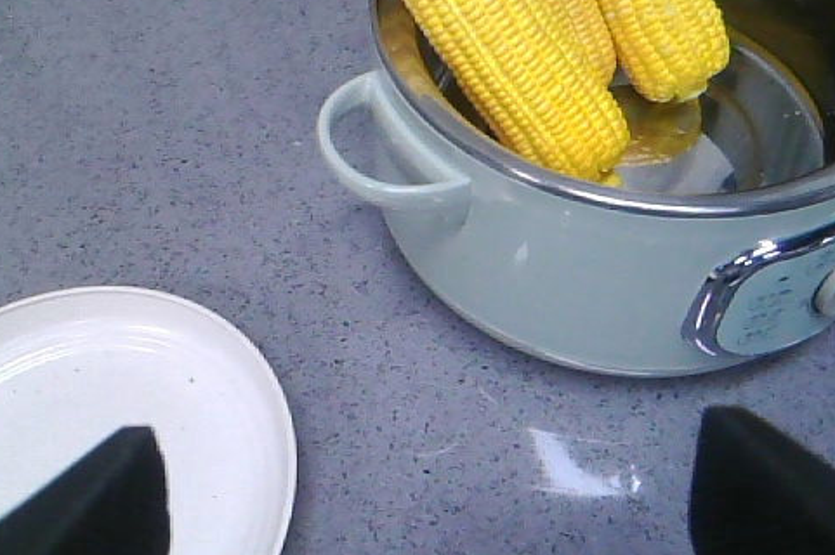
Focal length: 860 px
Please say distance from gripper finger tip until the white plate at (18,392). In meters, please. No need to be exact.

0.33

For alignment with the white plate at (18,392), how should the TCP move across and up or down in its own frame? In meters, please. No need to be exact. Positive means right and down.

[-0.18, 0.13]

